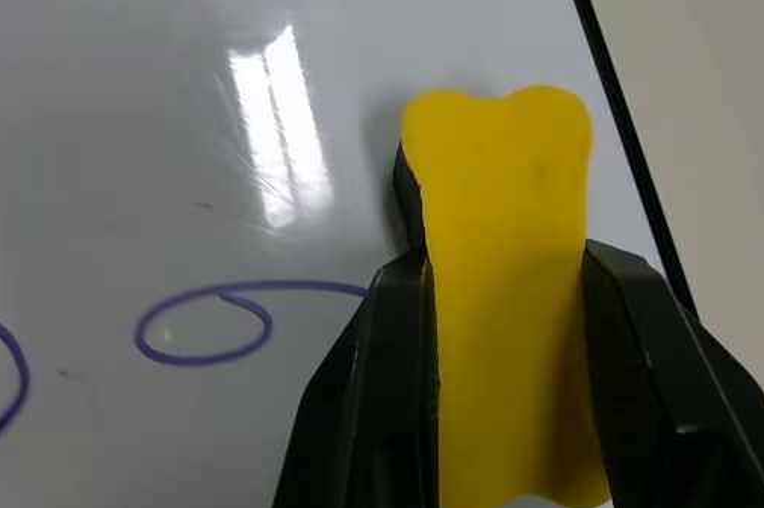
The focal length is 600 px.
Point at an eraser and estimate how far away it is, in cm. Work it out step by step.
Position in the image: (501, 247)
Opposite edges: (495, 99), (513, 499)
Span in pixels = √((513 - 495)² + (499 - 99)²) = 400 px
True span ≈ 6.2 cm
Distance = focal length · true span / span in pixels = 600 · 6.2 / 400 = 9.3 cm
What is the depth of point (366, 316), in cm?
7.4
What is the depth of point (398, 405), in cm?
6.3
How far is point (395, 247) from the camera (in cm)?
12.2
